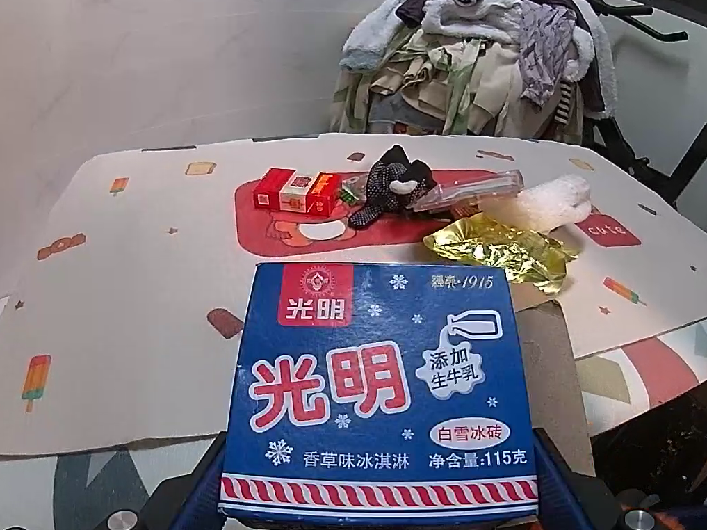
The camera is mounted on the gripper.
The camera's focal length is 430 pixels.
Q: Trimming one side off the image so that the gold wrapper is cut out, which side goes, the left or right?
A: right
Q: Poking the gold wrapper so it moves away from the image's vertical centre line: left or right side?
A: left
